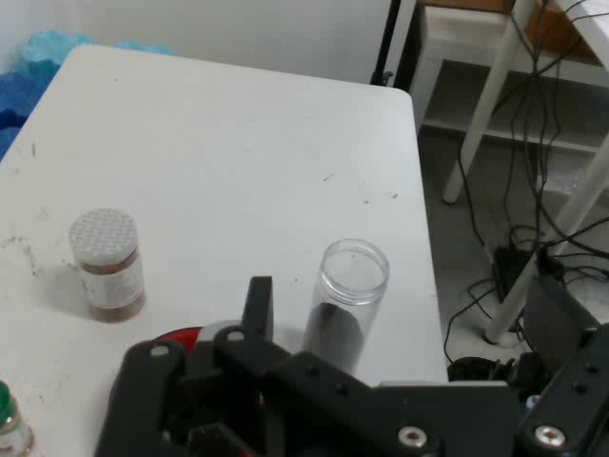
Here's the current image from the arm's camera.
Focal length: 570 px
Give an estimate of the overall length of the jar at (105, 233). Report lengths in inches. -> 5.1 inches.
